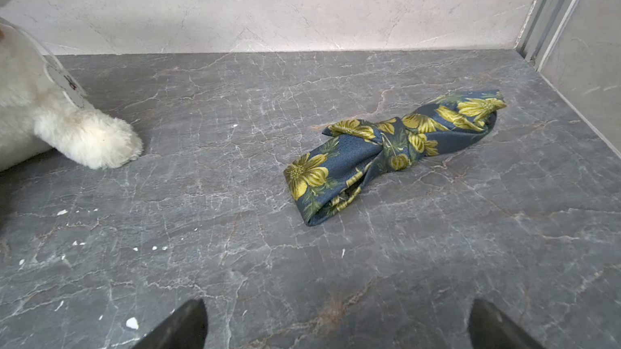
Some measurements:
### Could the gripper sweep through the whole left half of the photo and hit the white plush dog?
Yes

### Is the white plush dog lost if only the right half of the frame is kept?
Yes

